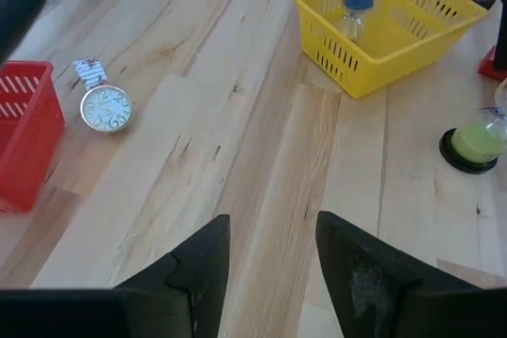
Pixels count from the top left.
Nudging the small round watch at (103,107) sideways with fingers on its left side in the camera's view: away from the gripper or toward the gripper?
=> toward the gripper
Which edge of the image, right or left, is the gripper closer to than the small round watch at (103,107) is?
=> right
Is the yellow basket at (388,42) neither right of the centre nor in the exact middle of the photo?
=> no
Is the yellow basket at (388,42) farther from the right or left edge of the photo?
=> left
